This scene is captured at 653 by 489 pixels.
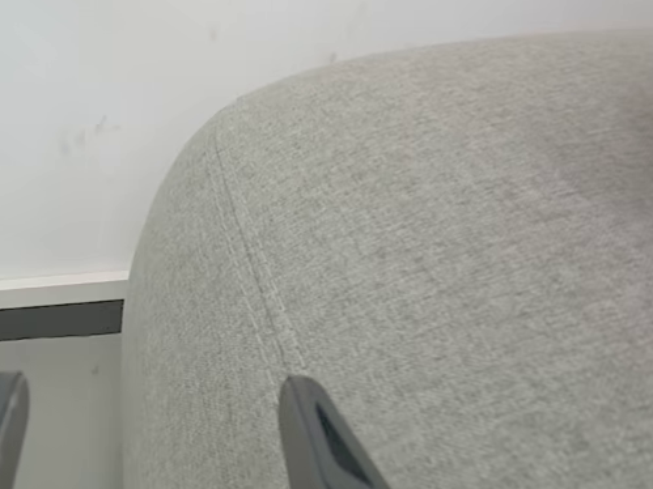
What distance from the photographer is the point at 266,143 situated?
0.227 metres

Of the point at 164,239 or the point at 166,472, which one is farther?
the point at 164,239

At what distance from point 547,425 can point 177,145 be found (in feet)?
1.514

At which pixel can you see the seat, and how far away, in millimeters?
[568,354], 131 millimeters

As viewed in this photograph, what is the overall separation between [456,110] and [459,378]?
0.108m

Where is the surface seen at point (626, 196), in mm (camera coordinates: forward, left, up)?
(169, -67, 10)

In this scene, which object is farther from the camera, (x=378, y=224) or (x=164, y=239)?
(x=164, y=239)

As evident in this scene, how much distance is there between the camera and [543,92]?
0.731ft

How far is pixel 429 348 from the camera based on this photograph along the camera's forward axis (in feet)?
0.452

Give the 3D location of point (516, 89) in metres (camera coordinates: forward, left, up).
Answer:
(0.225, -0.056, 0.046)

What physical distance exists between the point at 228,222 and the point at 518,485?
0.393 ft

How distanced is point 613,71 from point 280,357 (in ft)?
0.493

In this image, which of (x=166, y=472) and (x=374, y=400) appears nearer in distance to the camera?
(x=374, y=400)

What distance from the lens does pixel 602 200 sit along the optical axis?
16.9 centimetres

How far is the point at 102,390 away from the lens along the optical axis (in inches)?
21.54

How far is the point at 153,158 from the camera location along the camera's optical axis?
53.4 centimetres

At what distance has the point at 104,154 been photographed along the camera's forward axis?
0.518 meters

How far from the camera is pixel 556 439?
0.384 feet
